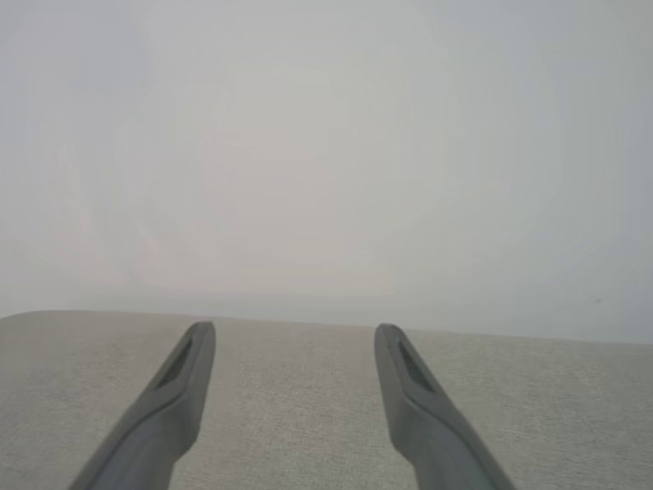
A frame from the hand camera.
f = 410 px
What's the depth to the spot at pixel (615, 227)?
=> 48.8 centimeters
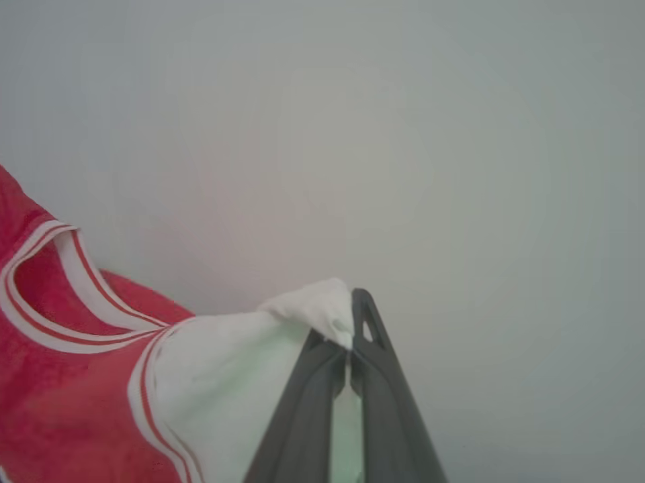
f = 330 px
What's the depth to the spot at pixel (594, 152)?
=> 21.6 centimeters
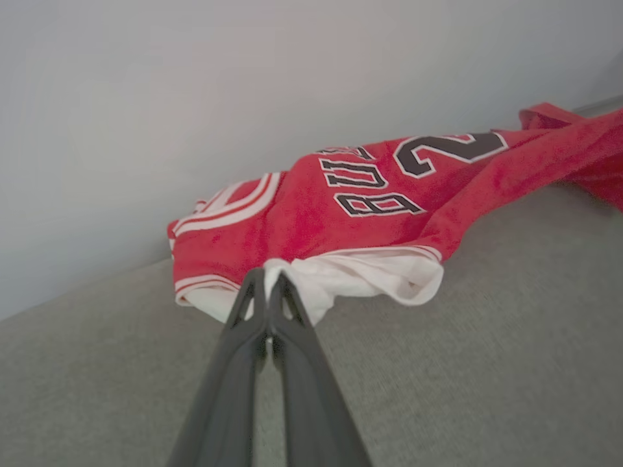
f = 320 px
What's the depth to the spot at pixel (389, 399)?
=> 21.2 centimeters
